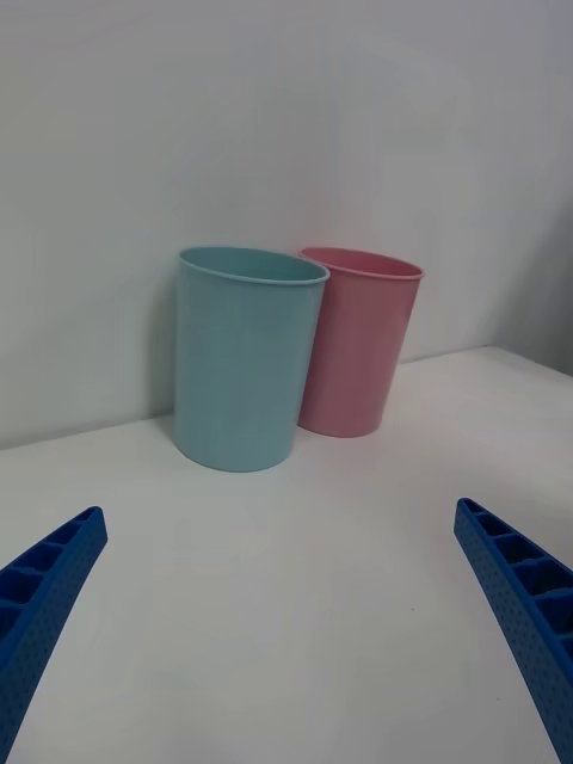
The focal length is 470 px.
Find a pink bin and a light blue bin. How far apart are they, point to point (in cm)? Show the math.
Pink bin: pixel (364, 314), depth ≈ 53.7 cm
Light blue bin: pixel (244, 338), depth ≈ 44.2 cm
Gap across the image ≈ 13.5 cm
Depth gap = 53.7 - 44.2 = 9.5 cm
Distance = sqrt(gap across the image^2 + depth gap^2) = sqrt(13.5^2 + 9.5^2) = 16.5 cm
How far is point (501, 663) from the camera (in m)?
0.339
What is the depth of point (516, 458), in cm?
60.5
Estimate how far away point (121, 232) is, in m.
0.484
